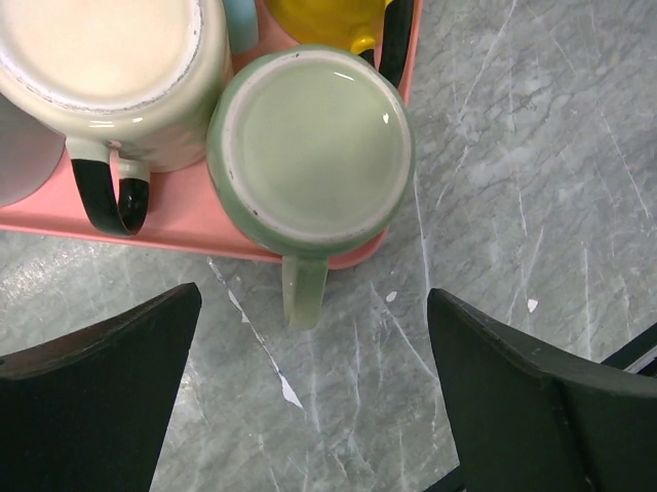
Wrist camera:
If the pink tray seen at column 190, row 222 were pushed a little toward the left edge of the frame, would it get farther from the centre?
yes

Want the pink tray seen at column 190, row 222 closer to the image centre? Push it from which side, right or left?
left

